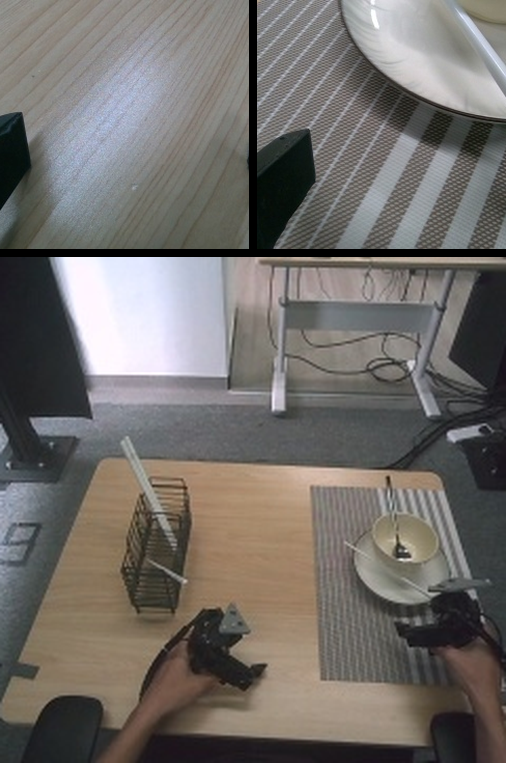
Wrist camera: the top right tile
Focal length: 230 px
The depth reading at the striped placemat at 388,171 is 124 millimeters.
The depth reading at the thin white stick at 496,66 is 95 millimeters.
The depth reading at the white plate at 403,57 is 141 millimeters.
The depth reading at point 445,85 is 132 millimeters.
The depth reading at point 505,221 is 108 millimeters.
